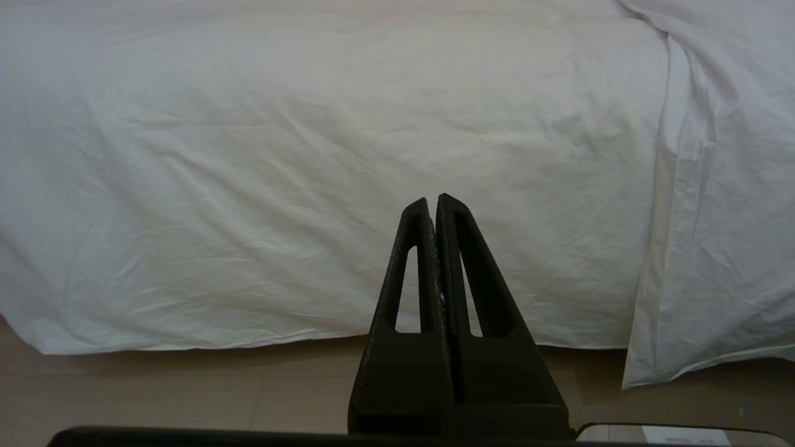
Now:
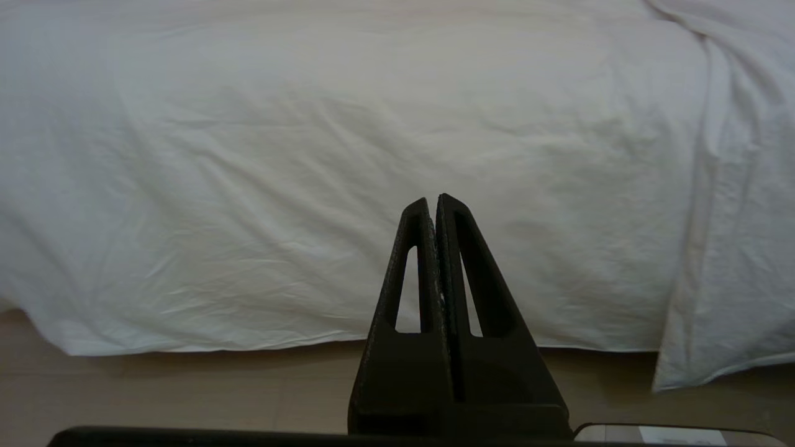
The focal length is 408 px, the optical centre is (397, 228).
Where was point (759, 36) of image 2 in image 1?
[717, 33]
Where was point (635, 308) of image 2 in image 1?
[603, 305]
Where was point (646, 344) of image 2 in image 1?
[615, 341]
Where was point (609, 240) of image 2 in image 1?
[574, 237]
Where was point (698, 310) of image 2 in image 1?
[662, 306]
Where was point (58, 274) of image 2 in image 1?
[28, 273]
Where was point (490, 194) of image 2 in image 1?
[453, 191]
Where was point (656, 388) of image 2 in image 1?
[625, 385]
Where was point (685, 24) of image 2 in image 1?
[651, 22]
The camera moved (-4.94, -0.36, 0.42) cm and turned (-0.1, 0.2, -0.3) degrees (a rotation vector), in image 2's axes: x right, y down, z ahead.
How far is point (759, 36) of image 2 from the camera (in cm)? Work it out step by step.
Same point in image 1: (717, 33)
Lens distortion: small
Corrected for the turn = (717, 33) rotated by (0.1, -0.2, 0.3) degrees = (716, 34)
Disparity in x = 716 - 759 = -43 px
Pixels from centre = 716 - 397 = 319 px
Depth = (focal length × move right - pixels from centre × move ahead) / disparity = (408 × (-4.94) - 319 × 0.42) / (-43) = (-2015.52 - 133.98) / (-43) = -2149.5 / (-43) = 50.0 cm
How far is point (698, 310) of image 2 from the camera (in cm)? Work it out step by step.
Same point in image 1: (662, 306)
Lens distortion: small
Corrected for the turn = (662, 306) rotated by (0.1, -0.2, 0.3) degrees = (659, 306)
Disparity in x = 659 - 698 = -39 px
Pixels from centre = 659 - 397 = 262 px
Depth = (focal length × move right - pixels from centre × move ahead) / disparity = (408 × (-4.94) - 262 × 0.42) / (-39) = (-2015.52 - 110.04) / (-39) = -2125.56 / (-39) = 54.5 cm
